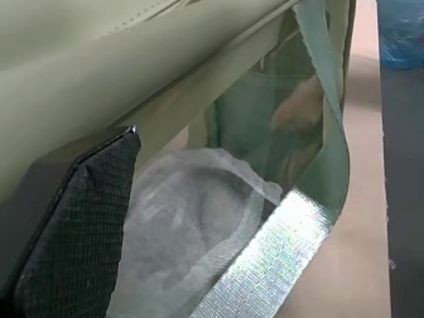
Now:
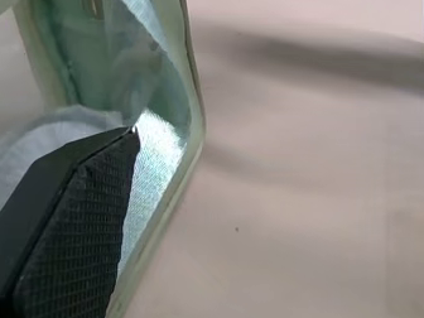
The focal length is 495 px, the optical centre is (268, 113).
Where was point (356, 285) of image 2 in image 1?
[310, 300]
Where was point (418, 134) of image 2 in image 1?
[369, 155]
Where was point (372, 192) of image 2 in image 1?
hidden
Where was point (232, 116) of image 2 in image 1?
hidden
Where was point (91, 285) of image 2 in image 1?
on the gripper
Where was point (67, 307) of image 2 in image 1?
on the gripper
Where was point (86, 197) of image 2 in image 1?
on the gripper
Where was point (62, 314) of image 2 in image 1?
on the gripper
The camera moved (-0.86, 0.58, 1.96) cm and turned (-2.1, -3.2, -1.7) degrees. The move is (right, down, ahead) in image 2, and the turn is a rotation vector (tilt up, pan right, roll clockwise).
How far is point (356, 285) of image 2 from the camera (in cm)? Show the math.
Match in image 1: (310, 300)
Lens distortion: small
Without the rotation = (310, 300) rotated by (2.1, 3.2, 1.7) degrees = (332, 282)
Disparity in x = 332 − 356 = -24 px
Pixels from centre = 332 − 268 = 64 px
Depth = (focal length × move right − pixels from centre × move ahead) ÷ disparity = (495 × (-0.86) − 64 × 1.96) ÷ (-24) = (-425.7 − 125.44) ÷ (-24) = -551.14 ÷ (-24) = 23.0 cm
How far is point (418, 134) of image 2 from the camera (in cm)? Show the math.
Match in image 1: (369, 155)
Lens distortion: small
Without the rotation = (369, 155) rotated by (2.1, 3.2, 1.7) degrees = (397, 141)
Disparity in x = 397 − 418 = -21 px
Pixels from centre = 397 − 268 = 129 px
Depth = (focal length × move right − pixels from centre × move ahead) ÷ disparity = (495 × (-0.86) − 129 × 1.96) ÷ (-21) = (-425.7 − 252.84) ÷ (-21) = -678.54 ÷ (-21) = 32.3 cm
